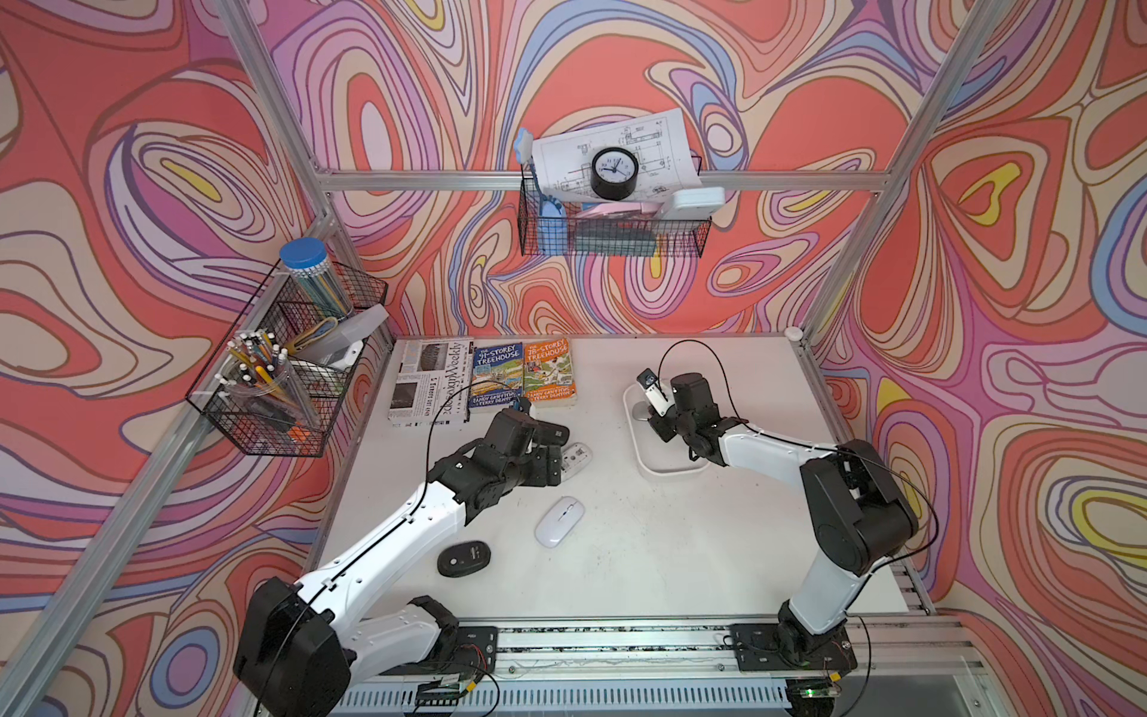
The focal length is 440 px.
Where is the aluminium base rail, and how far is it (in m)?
(545, 666), 0.737 m
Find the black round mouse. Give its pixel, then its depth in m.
(463, 558), 0.822 m
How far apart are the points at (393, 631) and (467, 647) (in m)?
0.236
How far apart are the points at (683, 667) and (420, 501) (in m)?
0.551
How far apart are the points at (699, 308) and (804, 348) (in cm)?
33.8
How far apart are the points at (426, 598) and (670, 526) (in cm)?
48.0
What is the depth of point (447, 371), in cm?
109.7
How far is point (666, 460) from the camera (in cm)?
98.8
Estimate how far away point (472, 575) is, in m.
0.825
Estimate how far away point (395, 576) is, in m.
0.471
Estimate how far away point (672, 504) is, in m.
0.919
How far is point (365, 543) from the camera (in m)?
0.466
